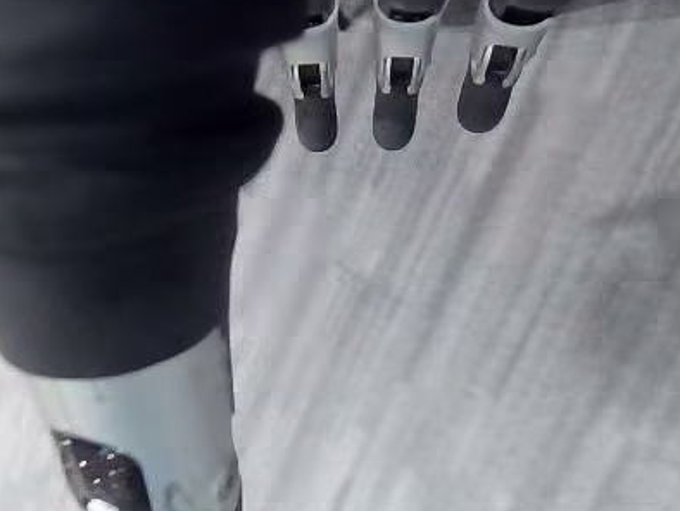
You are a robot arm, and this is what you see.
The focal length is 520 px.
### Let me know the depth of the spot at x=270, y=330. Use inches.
37

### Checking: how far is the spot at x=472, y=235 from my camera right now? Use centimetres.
75

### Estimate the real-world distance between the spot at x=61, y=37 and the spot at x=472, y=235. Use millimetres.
741

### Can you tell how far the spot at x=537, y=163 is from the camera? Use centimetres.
72

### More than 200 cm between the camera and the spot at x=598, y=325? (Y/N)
N

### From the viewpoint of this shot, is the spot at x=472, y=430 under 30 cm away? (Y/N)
N

